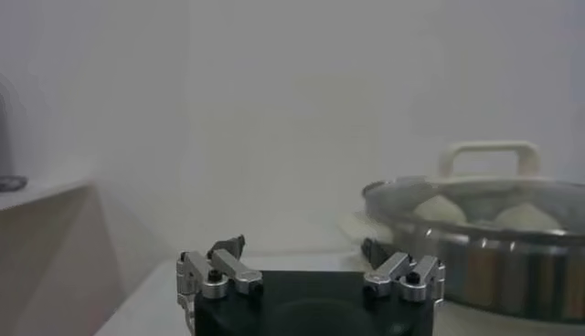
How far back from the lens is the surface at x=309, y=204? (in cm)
It's 73.0 centimetres away.

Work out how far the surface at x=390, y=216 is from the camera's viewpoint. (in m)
Maybe 0.315 metres.

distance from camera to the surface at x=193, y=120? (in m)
It's about 0.687 metres away.

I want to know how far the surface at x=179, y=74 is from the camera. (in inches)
26.4 inches.

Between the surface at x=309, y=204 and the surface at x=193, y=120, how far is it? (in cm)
Straight line: 33.5 centimetres.

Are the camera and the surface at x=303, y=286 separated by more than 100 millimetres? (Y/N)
Y

